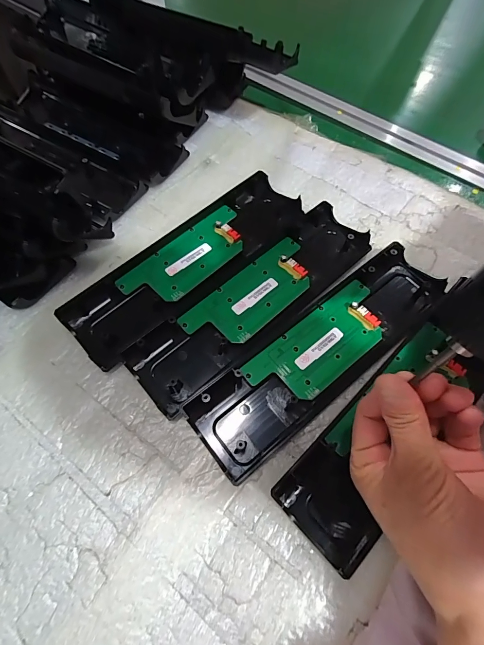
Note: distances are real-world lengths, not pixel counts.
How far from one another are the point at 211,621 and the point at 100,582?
74mm

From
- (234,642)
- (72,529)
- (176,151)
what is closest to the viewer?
(234,642)

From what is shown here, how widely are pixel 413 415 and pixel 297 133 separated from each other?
37.7cm

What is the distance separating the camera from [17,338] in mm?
283

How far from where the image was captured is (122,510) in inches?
8.95

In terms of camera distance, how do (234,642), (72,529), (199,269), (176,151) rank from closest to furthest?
(234,642) < (72,529) < (199,269) < (176,151)

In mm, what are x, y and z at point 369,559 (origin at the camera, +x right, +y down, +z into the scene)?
(83, 154, 215)

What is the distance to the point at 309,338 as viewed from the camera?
10.84 inches

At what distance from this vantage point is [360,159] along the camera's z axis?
15.16 inches

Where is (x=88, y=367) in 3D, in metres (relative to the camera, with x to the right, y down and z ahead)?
(-0.128, 0.037, 0.271)

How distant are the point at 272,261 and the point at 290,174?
0.436ft

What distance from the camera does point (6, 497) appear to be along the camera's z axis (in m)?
0.23

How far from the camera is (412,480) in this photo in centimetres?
15.6

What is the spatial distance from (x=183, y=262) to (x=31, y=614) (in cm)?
26.9

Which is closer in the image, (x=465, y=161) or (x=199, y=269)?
(x=199, y=269)

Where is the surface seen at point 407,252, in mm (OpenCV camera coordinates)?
(168, -72, 332)

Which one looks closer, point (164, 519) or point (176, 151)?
point (164, 519)

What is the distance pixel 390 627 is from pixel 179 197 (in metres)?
0.44

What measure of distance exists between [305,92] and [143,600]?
1.885ft

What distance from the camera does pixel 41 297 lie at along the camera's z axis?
294 mm

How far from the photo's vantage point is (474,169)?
0.40 meters

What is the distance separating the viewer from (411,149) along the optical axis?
16.16 inches
